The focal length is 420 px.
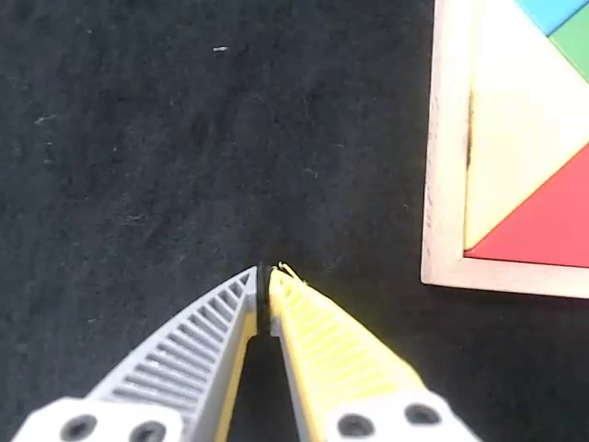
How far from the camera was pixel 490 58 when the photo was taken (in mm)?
147

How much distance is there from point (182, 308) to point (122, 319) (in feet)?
0.062

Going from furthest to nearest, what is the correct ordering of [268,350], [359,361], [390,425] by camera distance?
[268,350], [359,361], [390,425]

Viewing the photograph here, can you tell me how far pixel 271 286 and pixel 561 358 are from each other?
102 mm

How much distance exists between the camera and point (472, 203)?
0.142 m

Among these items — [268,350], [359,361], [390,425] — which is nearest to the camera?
[390,425]

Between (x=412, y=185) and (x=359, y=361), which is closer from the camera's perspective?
(x=359, y=361)

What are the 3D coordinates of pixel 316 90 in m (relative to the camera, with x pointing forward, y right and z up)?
(0.145, 0.011, 0.043)

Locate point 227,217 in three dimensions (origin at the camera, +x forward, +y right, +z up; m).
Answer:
(0.139, -0.019, -0.001)

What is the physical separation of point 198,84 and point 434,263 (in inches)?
3.94

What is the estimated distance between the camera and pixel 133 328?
0.134 m

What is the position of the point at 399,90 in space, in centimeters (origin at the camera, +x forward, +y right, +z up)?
(14.6, 4.0, 4.3)

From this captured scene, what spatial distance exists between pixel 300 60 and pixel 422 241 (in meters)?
0.075

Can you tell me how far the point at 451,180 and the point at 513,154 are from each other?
0.024m

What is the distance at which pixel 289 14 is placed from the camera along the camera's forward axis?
14.7 centimetres

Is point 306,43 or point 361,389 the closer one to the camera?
point 361,389

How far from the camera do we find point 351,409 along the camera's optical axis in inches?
2.89

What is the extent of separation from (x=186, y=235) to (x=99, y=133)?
4.4cm

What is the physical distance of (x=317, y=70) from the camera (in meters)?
0.145

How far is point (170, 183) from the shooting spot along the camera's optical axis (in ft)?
0.456

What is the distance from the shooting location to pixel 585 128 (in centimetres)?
14.6

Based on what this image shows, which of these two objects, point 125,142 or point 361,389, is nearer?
point 361,389

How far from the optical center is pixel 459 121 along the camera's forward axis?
14.4 cm
